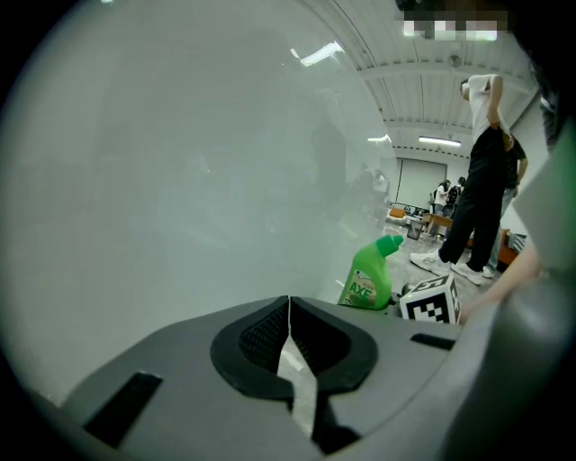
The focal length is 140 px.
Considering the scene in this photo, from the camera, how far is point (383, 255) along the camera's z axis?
0.635ft

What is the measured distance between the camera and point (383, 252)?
0.629ft

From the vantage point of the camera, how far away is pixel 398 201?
172.93 inches

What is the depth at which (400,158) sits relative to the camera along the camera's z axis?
4028mm

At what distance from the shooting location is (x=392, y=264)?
0.657 m

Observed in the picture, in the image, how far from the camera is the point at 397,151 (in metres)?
3.969

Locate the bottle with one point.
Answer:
[368, 282]

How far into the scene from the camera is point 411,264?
2.257 feet

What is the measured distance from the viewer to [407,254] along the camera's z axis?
885mm
